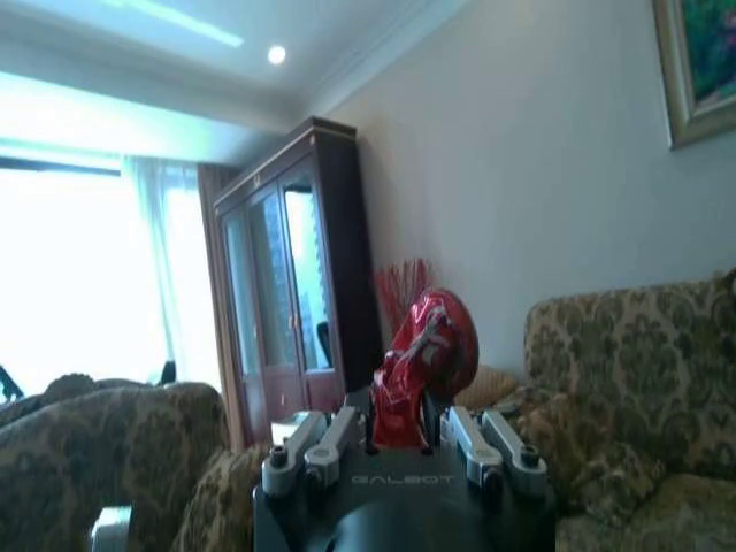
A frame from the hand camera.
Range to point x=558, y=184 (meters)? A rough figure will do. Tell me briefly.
Looks like 1.9 m.
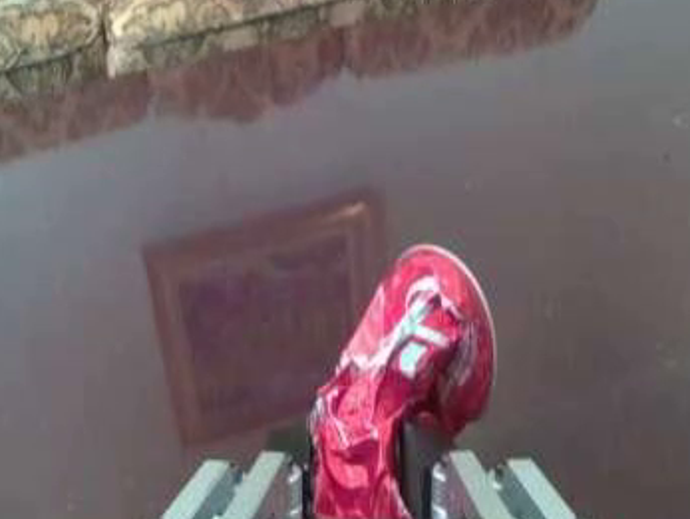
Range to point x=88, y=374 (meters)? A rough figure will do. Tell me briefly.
Looks like 0.3 m.
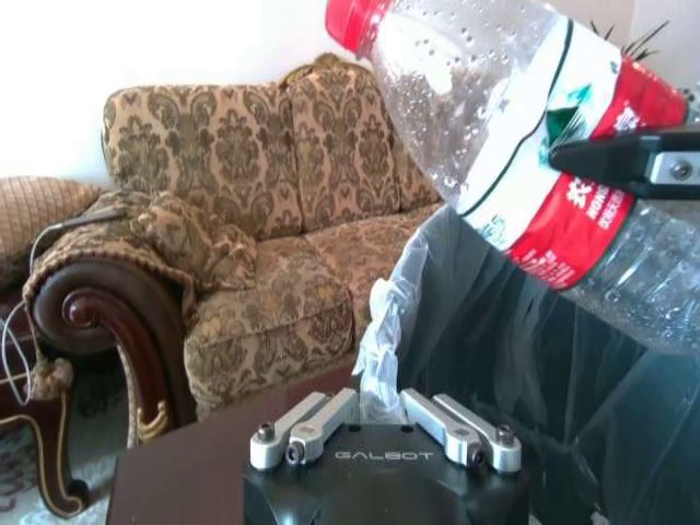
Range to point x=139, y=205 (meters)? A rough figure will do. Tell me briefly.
Looks like 1.2 m.
